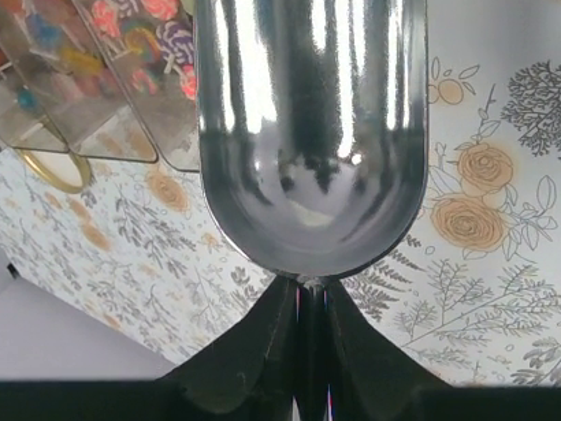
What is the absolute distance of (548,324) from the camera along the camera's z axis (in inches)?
11.83

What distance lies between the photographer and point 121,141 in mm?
414

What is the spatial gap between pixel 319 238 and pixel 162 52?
8.41 inches

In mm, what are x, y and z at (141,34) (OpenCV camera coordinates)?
(-78, -98, 307)

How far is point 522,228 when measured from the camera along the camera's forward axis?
0.866ft

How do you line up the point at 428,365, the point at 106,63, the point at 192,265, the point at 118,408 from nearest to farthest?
the point at 118,408 → the point at 106,63 → the point at 428,365 → the point at 192,265

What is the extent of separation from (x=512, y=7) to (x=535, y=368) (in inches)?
9.38

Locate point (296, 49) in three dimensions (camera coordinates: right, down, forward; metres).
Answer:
(0.004, -0.037, 0.125)

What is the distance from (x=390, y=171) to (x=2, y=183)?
1.884 feet

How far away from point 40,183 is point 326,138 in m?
0.49

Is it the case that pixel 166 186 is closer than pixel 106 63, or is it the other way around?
pixel 106 63

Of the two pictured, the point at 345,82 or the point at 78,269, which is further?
the point at 78,269

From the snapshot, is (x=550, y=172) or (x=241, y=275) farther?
(x=241, y=275)

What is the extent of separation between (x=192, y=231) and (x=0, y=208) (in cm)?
34.4

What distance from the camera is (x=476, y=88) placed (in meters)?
0.23

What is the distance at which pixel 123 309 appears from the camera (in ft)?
2.25

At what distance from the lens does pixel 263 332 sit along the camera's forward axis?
0.322 ft

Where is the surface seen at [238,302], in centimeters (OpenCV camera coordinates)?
(-3.8, 8.5, 49.8)

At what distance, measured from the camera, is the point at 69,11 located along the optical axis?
319 mm

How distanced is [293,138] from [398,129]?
0.088 ft

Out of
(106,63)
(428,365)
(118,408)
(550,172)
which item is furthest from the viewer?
(428,365)

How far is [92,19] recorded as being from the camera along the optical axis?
315mm

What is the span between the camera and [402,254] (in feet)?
1.07
